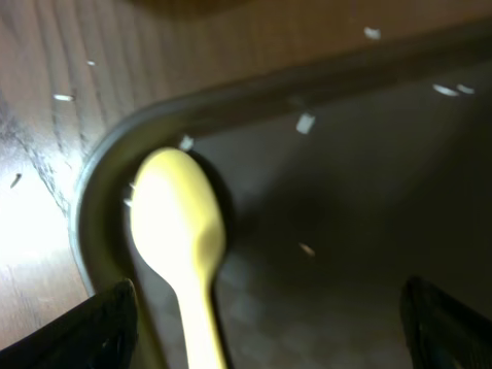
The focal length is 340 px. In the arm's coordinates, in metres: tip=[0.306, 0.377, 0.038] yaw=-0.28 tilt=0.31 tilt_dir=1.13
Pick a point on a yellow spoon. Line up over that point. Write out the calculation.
Yellow spoon: pixel (178, 221)
Spot straight below the gripper: (256, 254)
Offset right in the picture ≈ -0.030 m
Offset up in the picture ≈ 0.015 m
Picture right, in the arm's axes = (cos(yaw), sin(yaw)) = (cos(-0.28), sin(-0.28)) = (0.961, -0.276)
Picture up, in the arm's axes = (-sin(yaw), cos(yaw)) = (0.276, 0.961)
Move = offset right · picture right + offset up · picture up = -0.030 · (0.961, -0.276) + 0.015 · (0.276, 0.961) = (-0.025, 0.023) m
Target = tip + move = (0.306, 0.377) + (-0.025, 0.023) = (0.281, 0.400) m
Distance to move = √((-0.025)² + 0.023²) = 0.034 m
Lined up to begin with (within 0.02 m)? 0.034 ≥ 0.02, so no
